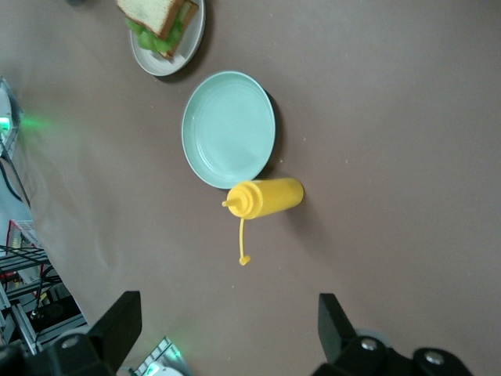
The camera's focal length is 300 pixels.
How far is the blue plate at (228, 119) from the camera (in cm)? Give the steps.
Actual size ≈ 19.7 cm
Opposite edges: (228, 71), (228, 188)
Size in pixels = 188 − 71 = 117 px
Distance from the camera = focal length × actual size ÷ size in pixels = 300 × 19.7 ÷ 117 = 50.5 cm
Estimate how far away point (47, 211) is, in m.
0.926
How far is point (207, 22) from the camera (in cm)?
55.3
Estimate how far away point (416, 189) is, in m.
0.395
